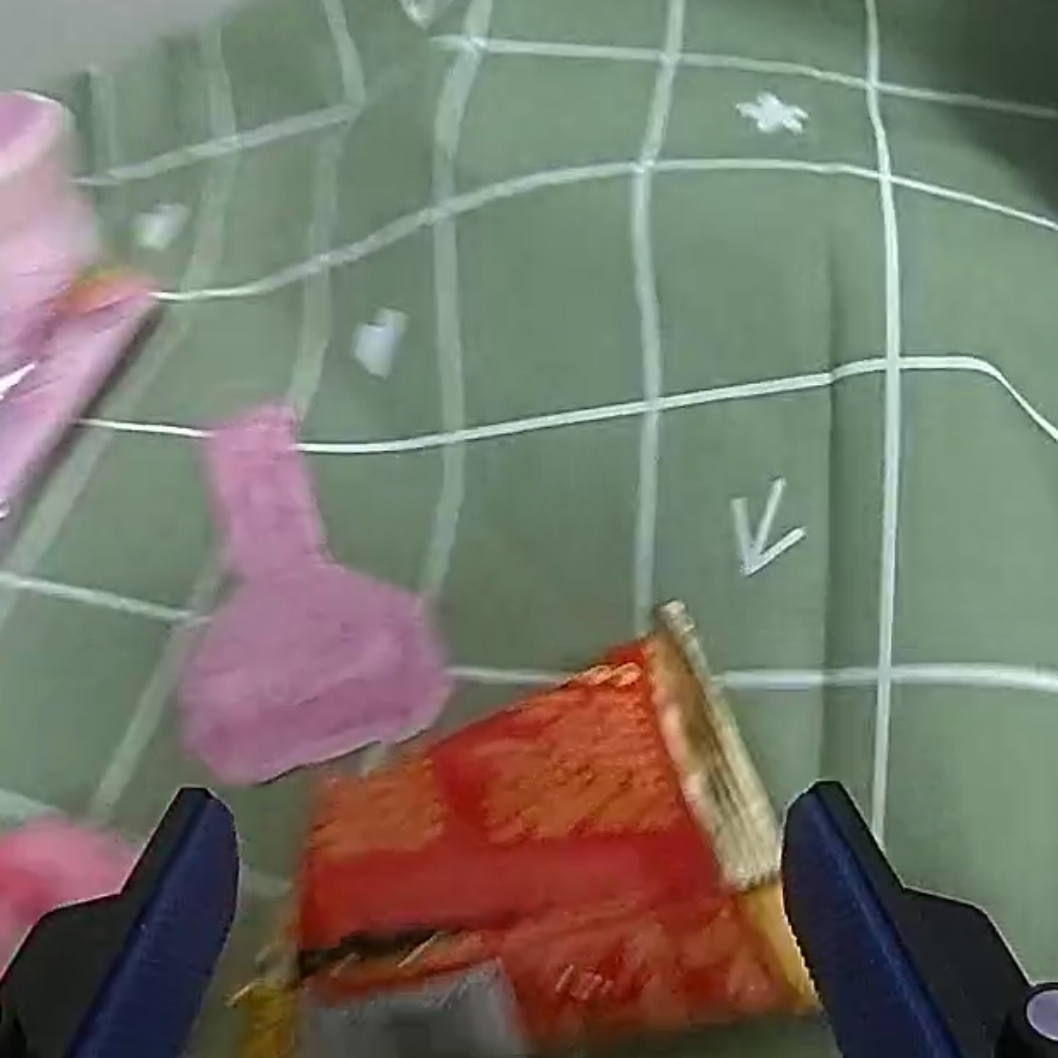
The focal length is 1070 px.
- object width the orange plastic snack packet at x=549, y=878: 66 mm
